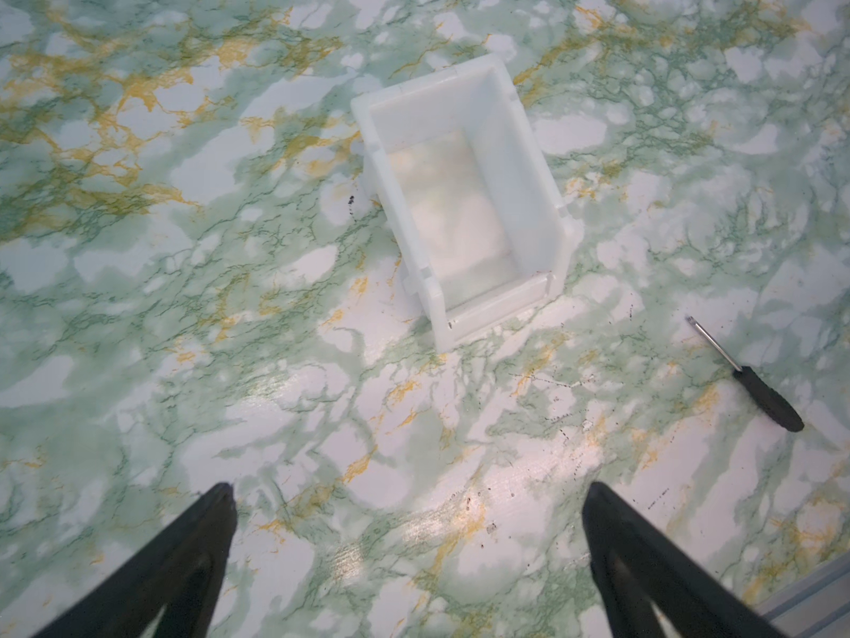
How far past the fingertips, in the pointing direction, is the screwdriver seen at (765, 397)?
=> I'd say 20.6 cm.
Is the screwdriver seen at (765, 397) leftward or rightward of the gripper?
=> Easy: right.
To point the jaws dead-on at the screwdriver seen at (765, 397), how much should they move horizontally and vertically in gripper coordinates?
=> It's 35.7 cm to the right and 15.3 cm down.
